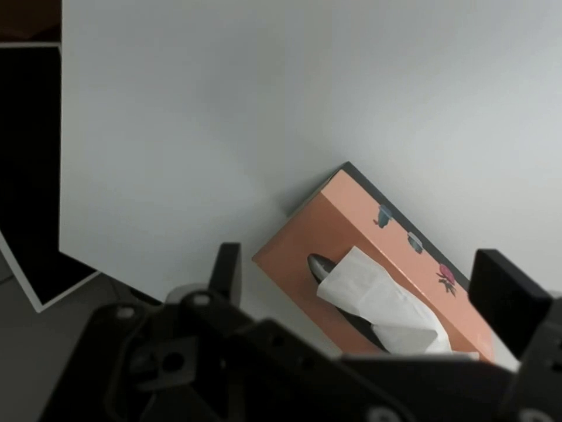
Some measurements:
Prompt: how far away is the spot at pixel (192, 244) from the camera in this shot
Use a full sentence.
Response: Relative to the camera, the spot at pixel (192, 244) sits at a depth of 64.4 cm.

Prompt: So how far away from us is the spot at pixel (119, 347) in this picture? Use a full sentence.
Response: In this image, the depth of the spot at pixel (119, 347) is roughly 9.4 cm.

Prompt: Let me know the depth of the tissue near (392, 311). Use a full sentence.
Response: Relative to the camera, the tissue near (392, 311) sits at a depth of 37.0 cm.

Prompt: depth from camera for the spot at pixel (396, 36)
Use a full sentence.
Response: The range from the camera to the spot at pixel (396, 36) is 44.5 cm.

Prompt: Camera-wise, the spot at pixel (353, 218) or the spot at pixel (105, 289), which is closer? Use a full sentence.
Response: Depth-wise, of the spot at pixel (353, 218) and the spot at pixel (105, 289), the nearer is the spot at pixel (353, 218).

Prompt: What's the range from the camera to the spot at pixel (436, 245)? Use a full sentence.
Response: The spot at pixel (436, 245) has a depth from the camera of 51.0 cm.

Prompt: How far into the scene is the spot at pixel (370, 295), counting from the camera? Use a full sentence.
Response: Measured from the camera, the spot at pixel (370, 295) is 37.8 cm away.

